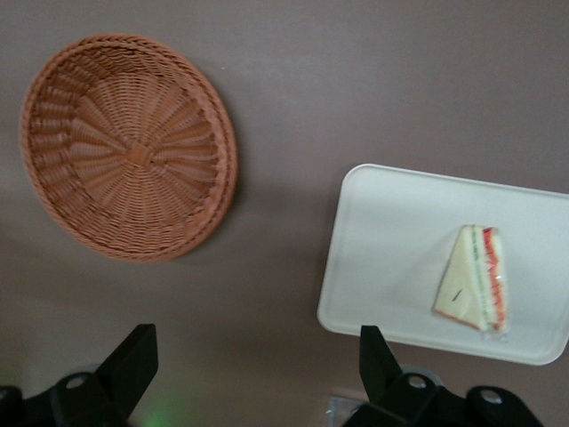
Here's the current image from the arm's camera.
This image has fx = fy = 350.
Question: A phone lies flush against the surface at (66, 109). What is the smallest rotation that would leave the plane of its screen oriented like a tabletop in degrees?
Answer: 54 degrees

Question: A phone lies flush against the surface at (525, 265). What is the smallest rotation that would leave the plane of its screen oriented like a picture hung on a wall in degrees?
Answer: 90 degrees

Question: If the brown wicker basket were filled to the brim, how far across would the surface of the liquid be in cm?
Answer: 27.4 centimeters

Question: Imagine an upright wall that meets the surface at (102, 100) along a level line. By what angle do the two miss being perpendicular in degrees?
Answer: 3 degrees

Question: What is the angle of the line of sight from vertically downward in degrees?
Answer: 15 degrees

